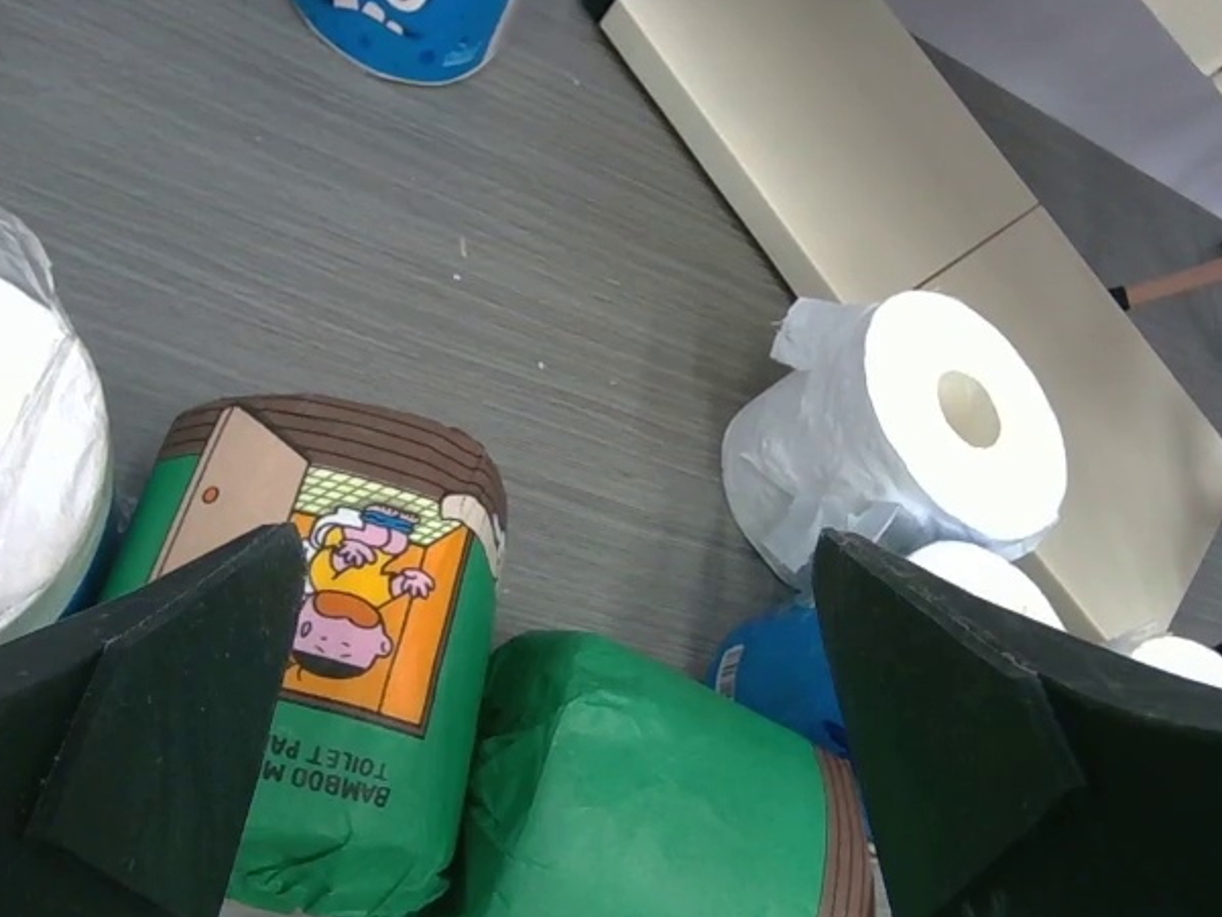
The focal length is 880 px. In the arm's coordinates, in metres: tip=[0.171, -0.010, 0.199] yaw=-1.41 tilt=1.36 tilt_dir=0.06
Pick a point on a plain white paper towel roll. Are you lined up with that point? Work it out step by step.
Plain white paper towel roll: at (903, 419)
Spot straight below the gripper: (413, 649)
Gap right in the image ≈ 0.189 m
Gap up in the image ≈ 0.107 m
Image right, in the arm's axes = (cos(yaw), sin(yaw)) = (cos(-1.41), sin(-1.41)) = (0.160, -0.987)
Image up, in the arm's axes = (-sin(yaw), cos(yaw)) = (0.987, 0.160)
Move = gap right × image right + gap up × image up = 0.189 × (0.160, -0.987) + 0.107 × (0.987, 0.160) = (0.136, -0.169) m
Goal = tip + move = (0.171, -0.010) + (0.136, -0.169) = (0.307, -0.179) m
Distance to move = √(0.136² + (-0.169)²) = 0.217 m
Lined up (within 0.02 m)? 0.217 ≥ 0.02, so no
